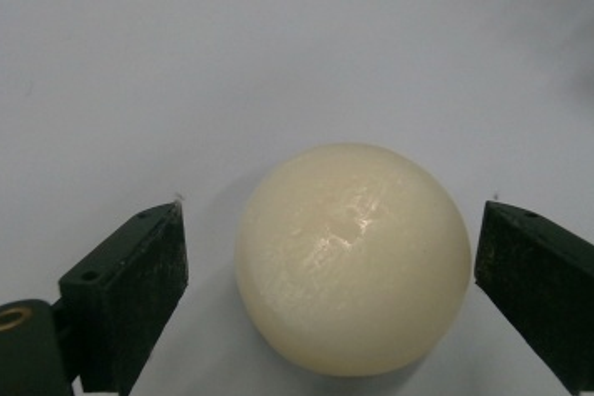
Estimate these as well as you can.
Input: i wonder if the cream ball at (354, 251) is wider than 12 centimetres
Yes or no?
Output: no
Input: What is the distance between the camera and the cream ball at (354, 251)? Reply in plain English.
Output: I'd estimate 9.3 centimetres.
